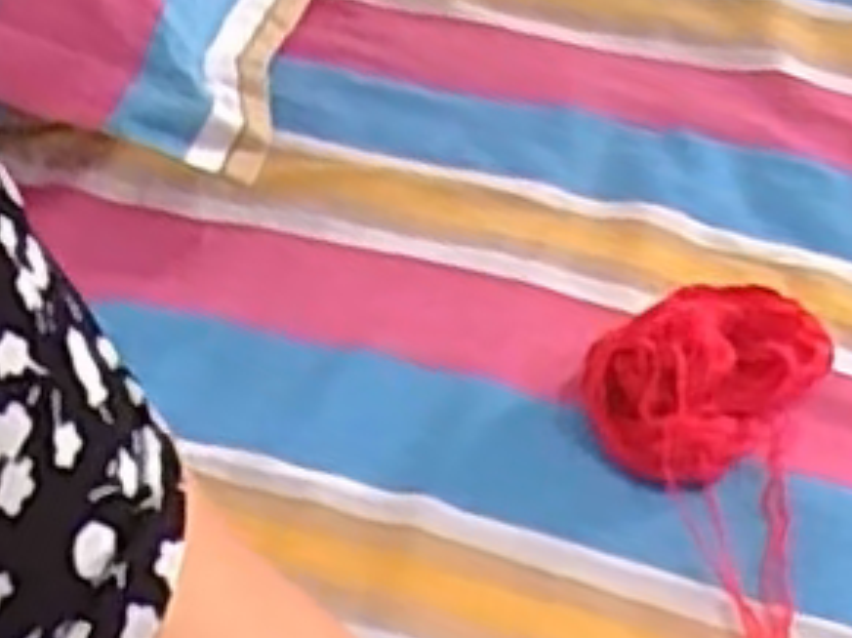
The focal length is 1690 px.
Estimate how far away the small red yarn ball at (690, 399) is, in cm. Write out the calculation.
Endpoints: (600, 449), (808, 310)
True span ~ 9.9 cm
Span in the image = sqrt((808 - 600)**2 + (449 - 310)**2) = 250 px
Depth = focal length * true span / span in the image = 1690 * 9.9 / 250 = 66.9 cm
